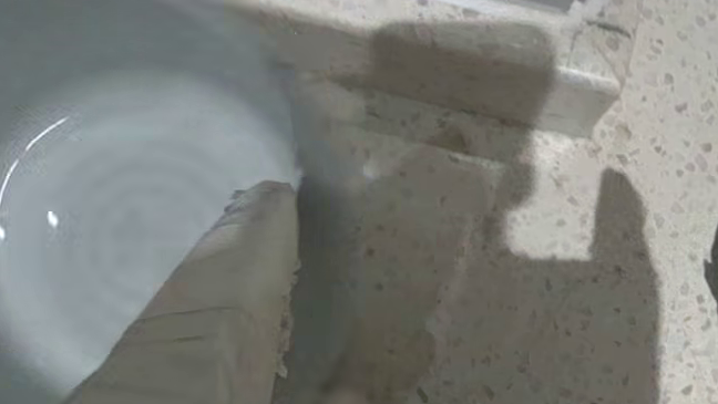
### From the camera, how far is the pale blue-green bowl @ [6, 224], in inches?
8.5 in.

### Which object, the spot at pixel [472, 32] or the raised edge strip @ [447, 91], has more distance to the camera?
The raised edge strip @ [447, 91].

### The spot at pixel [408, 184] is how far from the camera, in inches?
8.7 in.

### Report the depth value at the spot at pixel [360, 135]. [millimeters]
224 mm.

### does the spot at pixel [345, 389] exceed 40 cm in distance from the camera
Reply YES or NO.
NO.

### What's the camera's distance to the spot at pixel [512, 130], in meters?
0.219 m.

